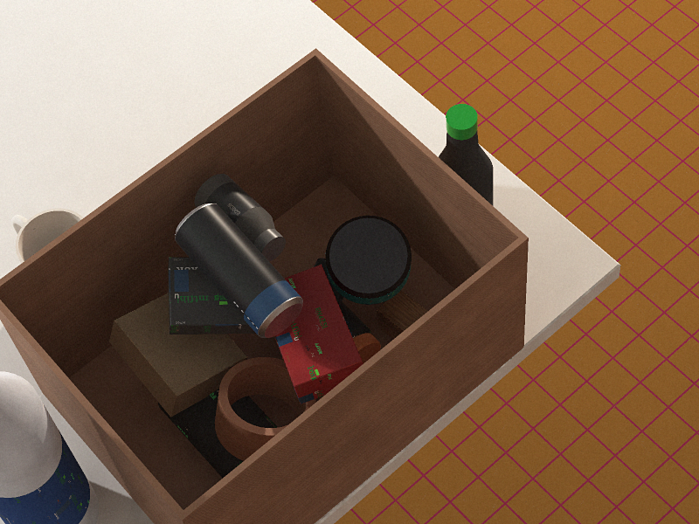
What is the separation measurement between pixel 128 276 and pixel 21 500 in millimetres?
270

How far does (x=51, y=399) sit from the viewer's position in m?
1.586

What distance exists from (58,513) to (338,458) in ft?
0.874

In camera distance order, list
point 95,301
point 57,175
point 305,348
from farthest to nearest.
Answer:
point 57,175
point 95,301
point 305,348

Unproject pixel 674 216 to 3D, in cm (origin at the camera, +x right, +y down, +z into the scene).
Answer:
(50.8, -7.2, 245.7)

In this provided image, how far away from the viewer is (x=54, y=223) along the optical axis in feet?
5.387

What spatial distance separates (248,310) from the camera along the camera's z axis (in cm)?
143.5

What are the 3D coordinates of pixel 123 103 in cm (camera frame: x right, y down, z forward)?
(-26.0, -18.3, 180.8)

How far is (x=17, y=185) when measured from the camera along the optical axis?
1.762 m

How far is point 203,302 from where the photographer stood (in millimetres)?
1477

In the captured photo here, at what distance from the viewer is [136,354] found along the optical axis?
150.5 centimetres

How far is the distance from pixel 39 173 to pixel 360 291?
0.447 metres

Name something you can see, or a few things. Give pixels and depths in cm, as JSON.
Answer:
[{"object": "can", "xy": [238, 270], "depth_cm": 144.0}]

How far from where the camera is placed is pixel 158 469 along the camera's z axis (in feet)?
5.161

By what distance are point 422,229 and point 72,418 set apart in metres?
0.400

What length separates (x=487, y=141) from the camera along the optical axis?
2554mm

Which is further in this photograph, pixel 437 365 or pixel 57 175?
pixel 57 175
